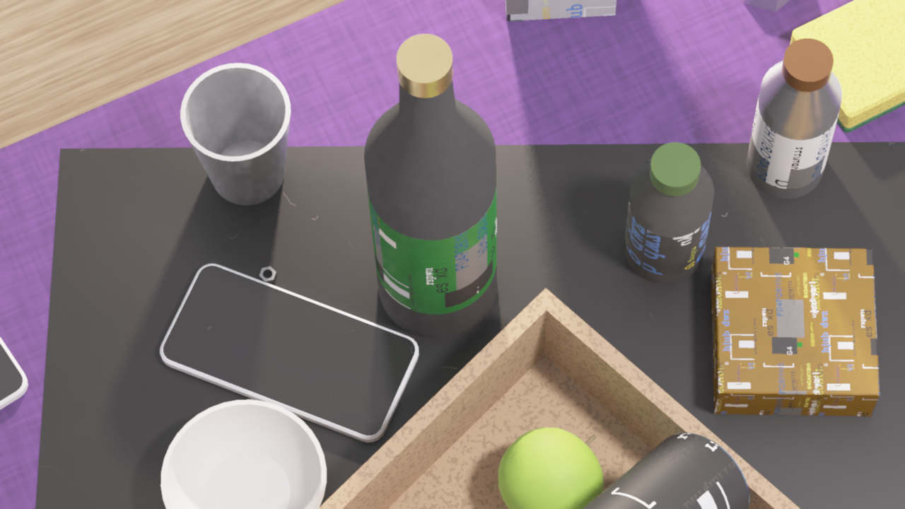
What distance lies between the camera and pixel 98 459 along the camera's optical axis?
5.286 feet

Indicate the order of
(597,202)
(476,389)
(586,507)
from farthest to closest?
(597,202)
(476,389)
(586,507)

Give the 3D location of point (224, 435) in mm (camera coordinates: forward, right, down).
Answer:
(1602, -141, 112)

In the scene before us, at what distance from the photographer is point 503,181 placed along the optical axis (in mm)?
1685

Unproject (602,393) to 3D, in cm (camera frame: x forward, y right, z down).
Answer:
(160.0, 9.2, 8.6)

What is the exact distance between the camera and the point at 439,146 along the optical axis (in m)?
1.438

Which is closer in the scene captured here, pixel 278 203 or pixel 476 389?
pixel 476 389

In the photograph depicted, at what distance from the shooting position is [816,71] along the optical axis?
155.4 cm

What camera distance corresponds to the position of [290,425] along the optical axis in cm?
159.0

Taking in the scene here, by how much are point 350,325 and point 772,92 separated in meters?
0.302

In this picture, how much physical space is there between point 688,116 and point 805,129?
0.433ft

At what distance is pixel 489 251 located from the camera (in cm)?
156.6

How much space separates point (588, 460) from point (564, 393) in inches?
3.35

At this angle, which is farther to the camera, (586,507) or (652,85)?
(652,85)

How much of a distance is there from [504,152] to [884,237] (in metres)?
0.252

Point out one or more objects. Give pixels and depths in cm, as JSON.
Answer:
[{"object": "cup", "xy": [239, 127], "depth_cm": 168.2}]

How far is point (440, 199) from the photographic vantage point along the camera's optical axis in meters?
1.464

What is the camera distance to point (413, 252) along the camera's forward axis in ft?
4.993
